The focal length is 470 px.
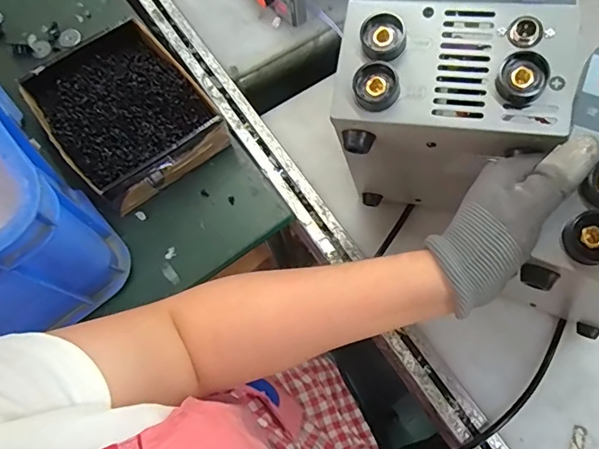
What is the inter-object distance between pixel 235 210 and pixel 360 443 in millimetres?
370

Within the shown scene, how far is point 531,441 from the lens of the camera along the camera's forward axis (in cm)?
48.1

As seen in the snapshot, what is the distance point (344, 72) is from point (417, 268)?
0.485 ft

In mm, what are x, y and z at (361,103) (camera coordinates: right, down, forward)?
(43, -82, 318)

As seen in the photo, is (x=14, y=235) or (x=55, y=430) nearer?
(x=55, y=430)

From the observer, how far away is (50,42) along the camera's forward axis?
0.68 meters

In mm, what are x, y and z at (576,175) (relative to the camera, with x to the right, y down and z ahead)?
(164, -29, 264)

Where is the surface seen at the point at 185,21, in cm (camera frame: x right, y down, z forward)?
(-16.3, -29.4, 69.9)

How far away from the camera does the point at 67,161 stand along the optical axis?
21.97 inches

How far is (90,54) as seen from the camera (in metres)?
0.61

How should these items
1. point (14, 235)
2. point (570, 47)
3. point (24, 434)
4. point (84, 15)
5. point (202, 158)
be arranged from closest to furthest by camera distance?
1. point (24, 434)
2. point (570, 47)
3. point (14, 235)
4. point (202, 158)
5. point (84, 15)

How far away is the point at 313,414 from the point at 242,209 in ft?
1.01

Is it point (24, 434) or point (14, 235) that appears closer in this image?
point (24, 434)

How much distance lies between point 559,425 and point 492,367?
9.0 cm

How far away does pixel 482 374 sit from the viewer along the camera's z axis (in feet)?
1.68

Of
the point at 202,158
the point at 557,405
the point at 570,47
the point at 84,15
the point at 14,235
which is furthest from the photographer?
the point at 84,15

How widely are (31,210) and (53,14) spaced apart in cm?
44.2

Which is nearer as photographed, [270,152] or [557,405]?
[557,405]

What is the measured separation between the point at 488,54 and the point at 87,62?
0.51 meters

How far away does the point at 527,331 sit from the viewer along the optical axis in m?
0.52

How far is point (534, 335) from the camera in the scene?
1.693ft

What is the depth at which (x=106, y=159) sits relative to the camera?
56.1cm

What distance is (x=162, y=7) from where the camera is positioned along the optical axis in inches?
27.85
